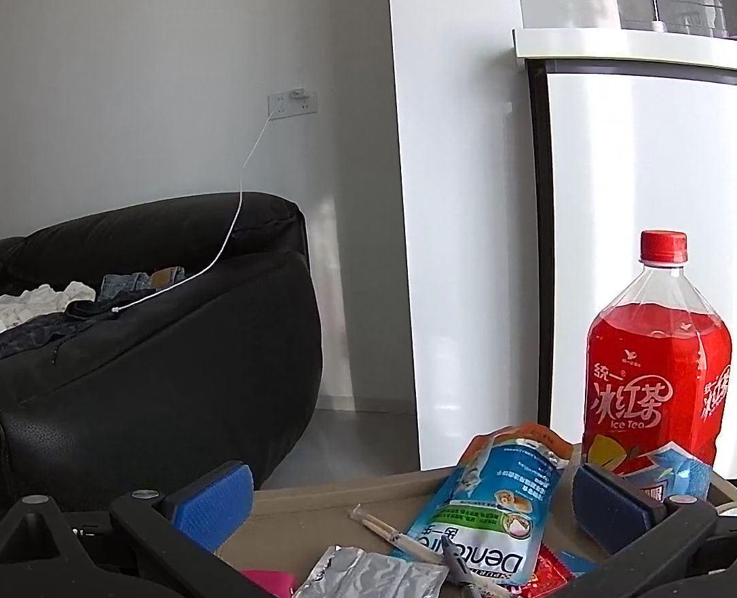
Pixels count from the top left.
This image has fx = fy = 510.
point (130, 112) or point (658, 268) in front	point (658, 268)
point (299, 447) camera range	1.46 m
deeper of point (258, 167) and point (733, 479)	point (258, 167)
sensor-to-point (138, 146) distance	1.69 m
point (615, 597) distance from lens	0.05 m
